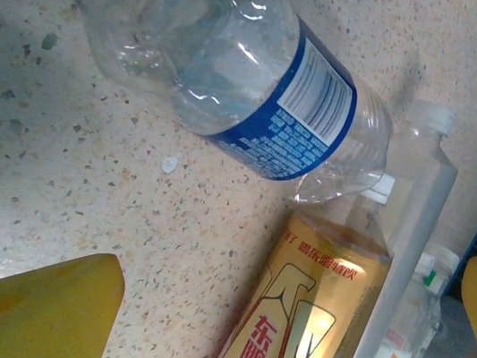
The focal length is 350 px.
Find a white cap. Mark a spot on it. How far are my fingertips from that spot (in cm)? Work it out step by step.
Where the fingertips would meet: at (291, 275), depth ≈ 9.3 cm
White cap: at (426, 114), depth ≈ 23.8 cm
Forward = object depth - fingertip depth = 23.8 - 9.3 = 14.5 cm
Right of the fingertips ≈ 9.5 cm
Down from the fingertips ≈ -5.7 cm
Distance = √(forward² + right² + down²) = √(14.5² + 9.5² + (-5.7)²) = 18.2 cm
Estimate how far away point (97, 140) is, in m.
0.126
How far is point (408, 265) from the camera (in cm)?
24.0
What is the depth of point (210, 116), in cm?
10.1
